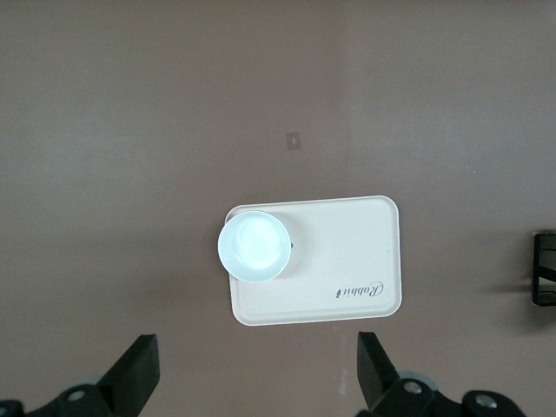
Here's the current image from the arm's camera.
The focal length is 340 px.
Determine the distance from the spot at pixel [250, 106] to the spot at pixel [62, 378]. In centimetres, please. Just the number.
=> 61.1
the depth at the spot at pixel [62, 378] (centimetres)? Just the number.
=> 62.4
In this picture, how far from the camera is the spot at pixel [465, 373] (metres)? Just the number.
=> 0.624
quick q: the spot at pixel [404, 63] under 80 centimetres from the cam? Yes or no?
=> Yes
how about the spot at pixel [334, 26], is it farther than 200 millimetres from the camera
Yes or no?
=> Yes
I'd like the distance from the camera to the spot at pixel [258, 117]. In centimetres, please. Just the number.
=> 58.5
